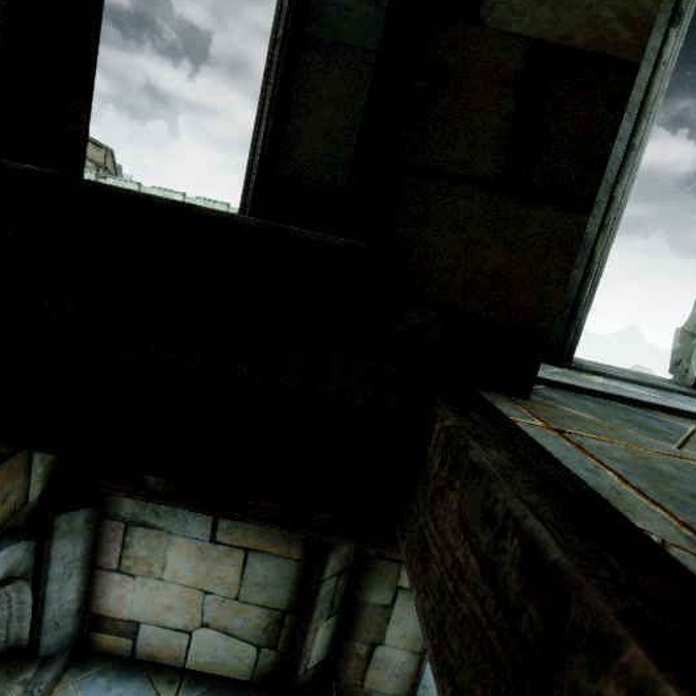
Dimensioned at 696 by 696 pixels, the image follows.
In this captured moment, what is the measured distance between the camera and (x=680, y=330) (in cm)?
4552

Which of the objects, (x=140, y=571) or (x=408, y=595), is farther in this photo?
(x=408, y=595)

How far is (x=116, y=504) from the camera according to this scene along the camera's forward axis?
3155mm

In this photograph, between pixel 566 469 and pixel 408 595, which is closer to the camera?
pixel 566 469

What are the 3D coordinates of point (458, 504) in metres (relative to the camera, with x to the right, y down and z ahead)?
(0.26, 0.38, 1.04)

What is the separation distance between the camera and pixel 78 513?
2.94m

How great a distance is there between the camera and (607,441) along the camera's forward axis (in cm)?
121

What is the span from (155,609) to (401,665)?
2221 mm

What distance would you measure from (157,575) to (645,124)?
4541 millimetres

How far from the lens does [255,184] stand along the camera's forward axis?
134 centimetres

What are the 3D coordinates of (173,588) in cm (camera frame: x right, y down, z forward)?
(-142, 194, 332)

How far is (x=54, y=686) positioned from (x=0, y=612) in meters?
0.74

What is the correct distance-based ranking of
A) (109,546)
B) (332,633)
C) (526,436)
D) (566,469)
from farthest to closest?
(332,633), (109,546), (526,436), (566,469)

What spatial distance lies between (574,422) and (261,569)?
2.86 meters

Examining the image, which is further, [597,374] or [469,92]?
[597,374]

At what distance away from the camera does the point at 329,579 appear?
3.38 meters

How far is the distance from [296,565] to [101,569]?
1556 mm

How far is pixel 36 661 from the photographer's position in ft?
9.89

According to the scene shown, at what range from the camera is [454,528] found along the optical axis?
1037mm

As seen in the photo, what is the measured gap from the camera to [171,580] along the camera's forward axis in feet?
10.8

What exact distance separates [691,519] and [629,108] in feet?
8.48

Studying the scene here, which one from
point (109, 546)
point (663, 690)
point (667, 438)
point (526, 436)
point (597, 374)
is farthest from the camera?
point (109, 546)

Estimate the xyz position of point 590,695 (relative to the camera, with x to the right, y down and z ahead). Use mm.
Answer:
(299, 433, 550)
